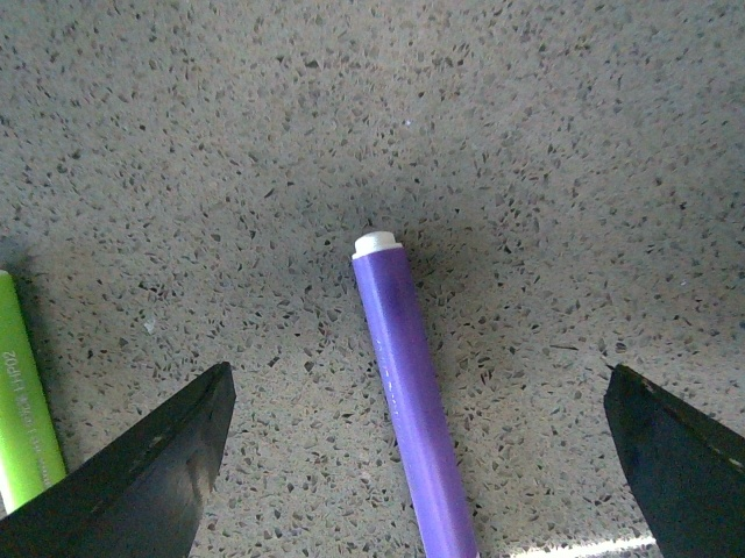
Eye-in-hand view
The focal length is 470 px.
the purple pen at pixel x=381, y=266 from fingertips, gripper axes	left 0.6 cm, up 0.8 cm, forward 3.9 cm
